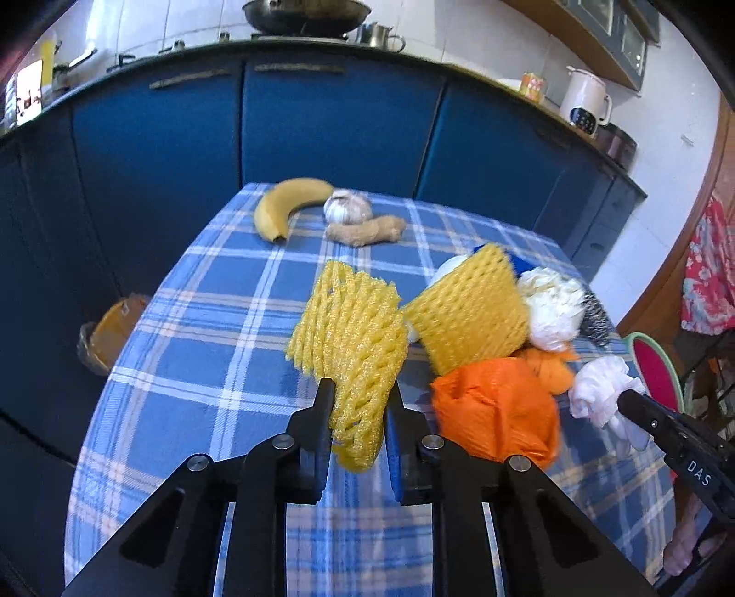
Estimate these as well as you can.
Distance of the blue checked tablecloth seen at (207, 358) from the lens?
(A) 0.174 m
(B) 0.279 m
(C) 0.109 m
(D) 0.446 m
(A)
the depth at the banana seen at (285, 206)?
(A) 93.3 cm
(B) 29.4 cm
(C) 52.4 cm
(B)
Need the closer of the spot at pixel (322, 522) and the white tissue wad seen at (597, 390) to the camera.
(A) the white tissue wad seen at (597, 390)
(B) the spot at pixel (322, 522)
(B)
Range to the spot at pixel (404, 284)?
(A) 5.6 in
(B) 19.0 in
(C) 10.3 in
(C)
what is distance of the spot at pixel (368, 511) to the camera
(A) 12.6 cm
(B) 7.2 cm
(A)
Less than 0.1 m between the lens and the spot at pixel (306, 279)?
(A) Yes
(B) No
(B)
